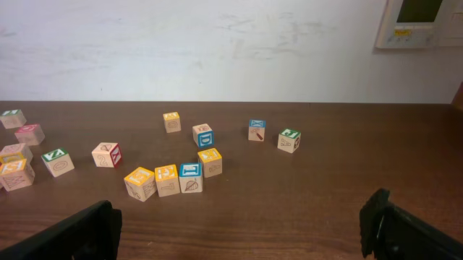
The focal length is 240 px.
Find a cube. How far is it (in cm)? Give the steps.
Position in the image: (106, 154)
Opposite edges: (107, 142), (107, 167)
Span in the image = 167 − 142 = 25 px
Physical span ≈ 4.1 cm
Distance = focal length × physical span ÷ span in the image = 240 × 4.1 ÷ 25 = 39.4 cm
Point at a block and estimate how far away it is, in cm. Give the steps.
Position in the image: (140, 184)
Opposite edges: (133, 172), (150, 195)
Span in the image = √((150 − 133)² + (195 − 172)²) = 29 px
Physical span ≈ 4.1 cm
Distance = focal length × physical span ÷ span in the image = 240 × 4.1 ÷ 29 = 33.9 cm
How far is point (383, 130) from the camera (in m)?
0.493
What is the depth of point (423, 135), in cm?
47.4
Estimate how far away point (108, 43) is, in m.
0.561
